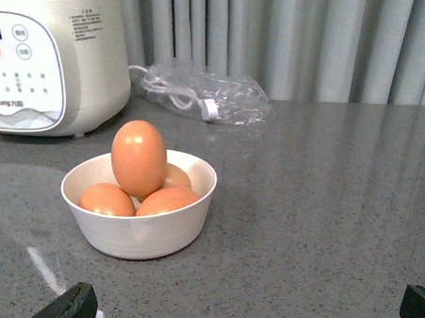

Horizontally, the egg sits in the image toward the left.
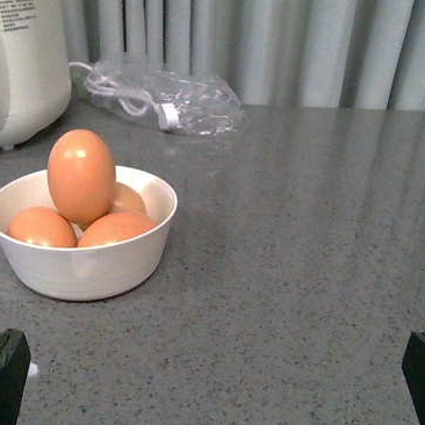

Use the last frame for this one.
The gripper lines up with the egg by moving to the left.
